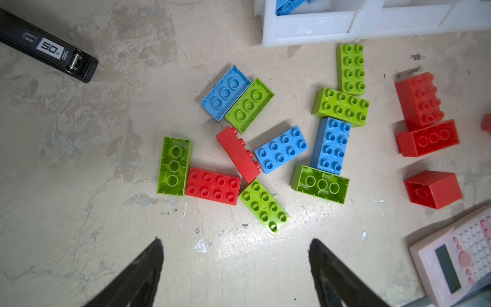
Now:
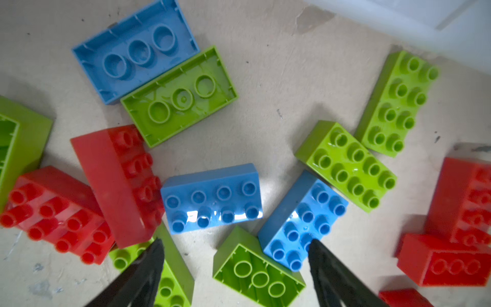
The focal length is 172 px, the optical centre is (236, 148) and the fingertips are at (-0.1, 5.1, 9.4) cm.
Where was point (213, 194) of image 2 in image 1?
[281, 142]
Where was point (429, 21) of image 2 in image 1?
[342, 31]
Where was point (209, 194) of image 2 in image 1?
[279, 142]
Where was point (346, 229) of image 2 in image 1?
[360, 146]
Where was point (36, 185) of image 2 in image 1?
[198, 171]
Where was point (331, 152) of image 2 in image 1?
[329, 101]
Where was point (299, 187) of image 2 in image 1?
[321, 127]
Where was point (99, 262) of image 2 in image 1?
[235, 202]
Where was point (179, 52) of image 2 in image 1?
[242, 86]
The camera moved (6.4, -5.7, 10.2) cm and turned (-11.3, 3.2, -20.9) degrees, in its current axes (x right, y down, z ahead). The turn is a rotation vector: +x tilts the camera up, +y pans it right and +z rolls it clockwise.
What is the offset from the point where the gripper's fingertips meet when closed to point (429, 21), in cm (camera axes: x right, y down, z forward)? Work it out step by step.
Match in image 1: (342, 31)
Lens distortion: small, but non-square pixels can throw off triangulation
Depth by eye ≈ 8.7 cm
Right of the camera ≈ 9.8 cm
Down from the camera ≈ -5.9 cm
From the fingertips = (right, down, depth) - fingertips = (9.8, -5.9, 8.7) - (-0.1, 5.1, 9.4) = (9.9, -11.0, -0.7) cm
Between the fingers? no
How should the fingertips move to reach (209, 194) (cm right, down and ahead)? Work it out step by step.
Match in image 1: (279, 142)
Lens distortion: small
With the camera's turn undone = (279, 142) rotated by (11.3, -3.2, 20.9) degrees = (275, 123)
Disparity in y = 123 - 194 = -71 px
Pixels from centre = 123 - 148 = -25 px
Depth = (focal length * move down - pixels from centre * move ahead) / disparity = (172 * (-5.7) - (-25) * 10.2) / (-71) = (-980.4 - (-255)) / (-71) = -725.4 / (-71) = 10.2 cm
Right of the camera ≈ -1.6 cm
Down from the camera ≈ 2.5 cm
From the fingertips = (right, down, depth) - fingertips = (-1.6, 2.5, 10.2) - (-0.1, 5.1, 9.4) = (-1.5, -2.6, 0.8) cm
Between the fingers? no
